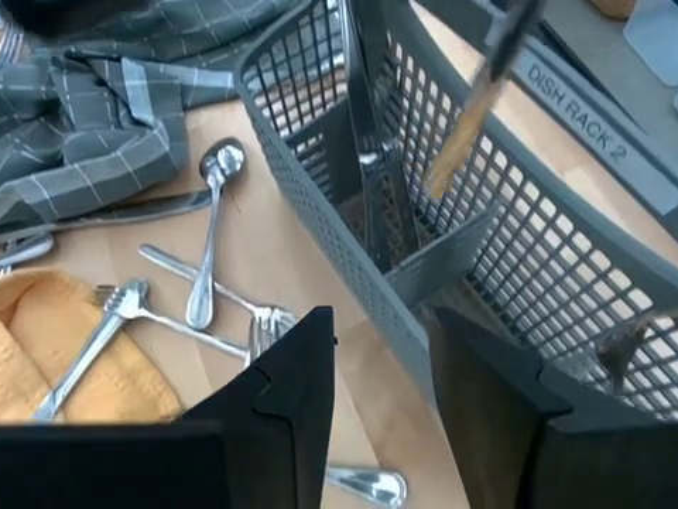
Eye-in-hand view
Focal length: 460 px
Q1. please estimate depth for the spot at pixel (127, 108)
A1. Around 17 in.

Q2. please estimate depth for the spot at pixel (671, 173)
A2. Around 6 in.

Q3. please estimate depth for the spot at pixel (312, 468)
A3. Around 3 in.

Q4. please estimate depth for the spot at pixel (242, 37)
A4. Around 18 in.

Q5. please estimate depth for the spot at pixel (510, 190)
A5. Around 10 in.

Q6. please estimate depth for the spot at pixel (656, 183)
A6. Around 7 in.

